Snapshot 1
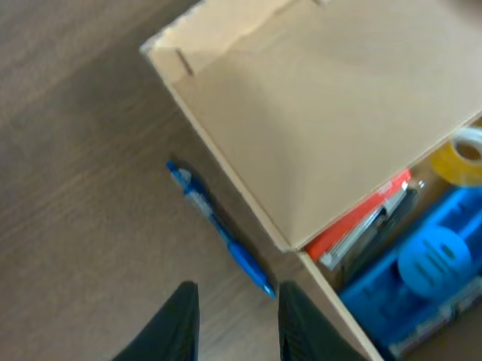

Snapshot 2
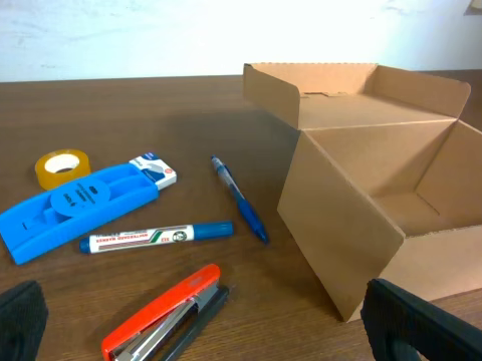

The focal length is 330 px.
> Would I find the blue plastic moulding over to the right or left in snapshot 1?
right
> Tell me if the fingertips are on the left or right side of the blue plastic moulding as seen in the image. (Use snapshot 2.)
right
